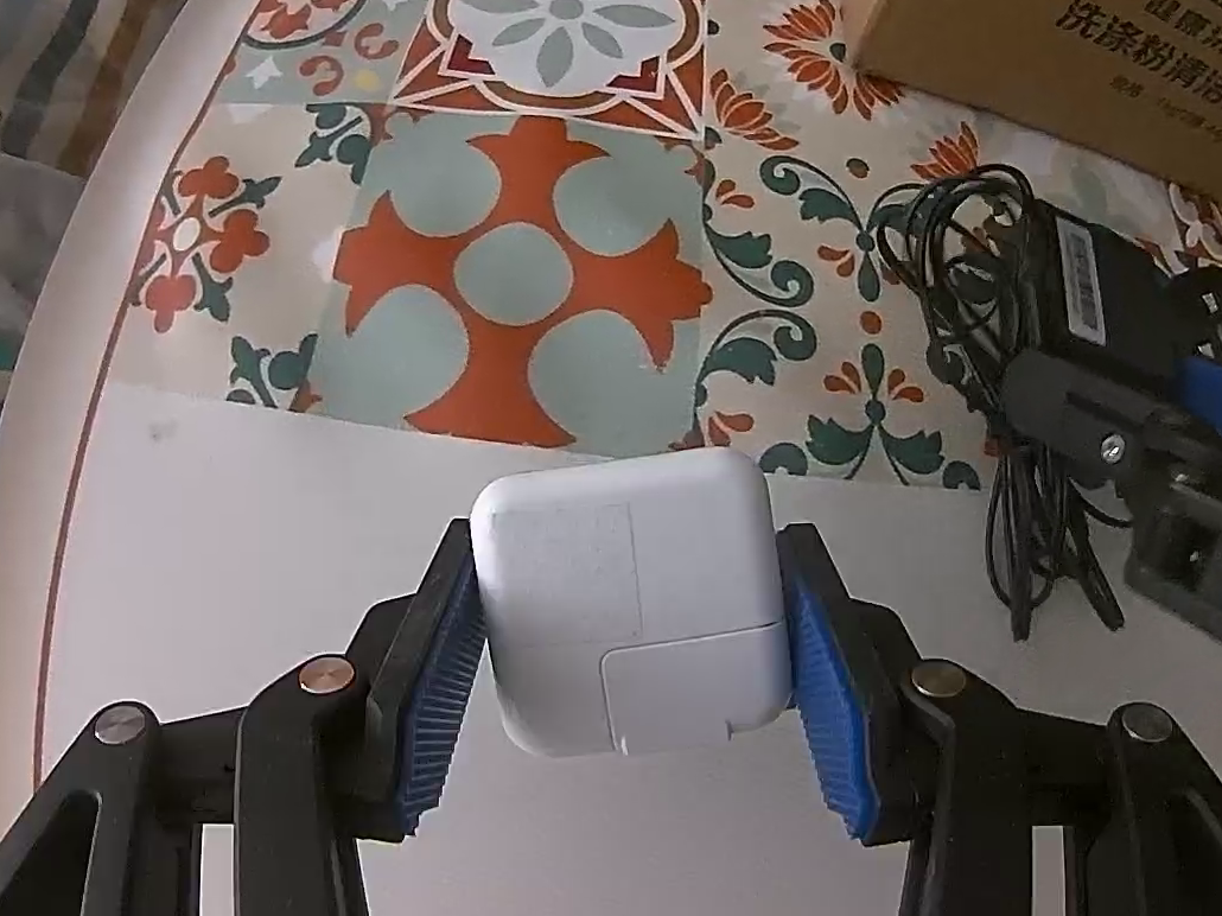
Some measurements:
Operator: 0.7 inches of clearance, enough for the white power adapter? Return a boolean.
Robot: False
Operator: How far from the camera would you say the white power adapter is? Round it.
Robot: 4 inches.
